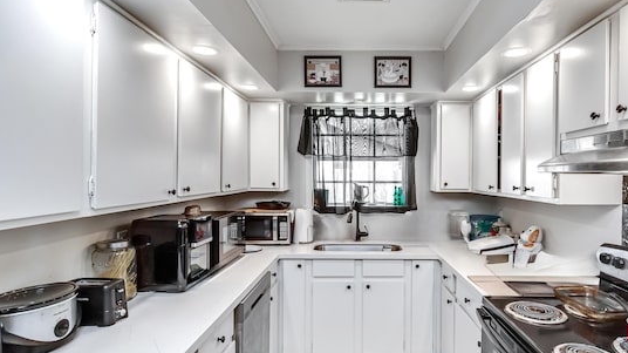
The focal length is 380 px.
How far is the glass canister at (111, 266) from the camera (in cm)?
172.9
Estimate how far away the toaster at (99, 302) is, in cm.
145.2
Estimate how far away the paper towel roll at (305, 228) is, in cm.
334.1
